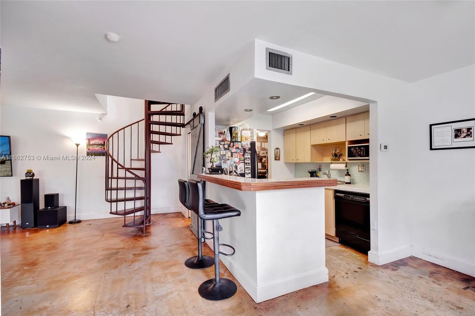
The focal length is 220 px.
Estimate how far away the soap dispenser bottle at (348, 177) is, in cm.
400.4
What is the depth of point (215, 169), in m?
3.248
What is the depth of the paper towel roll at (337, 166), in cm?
402.7
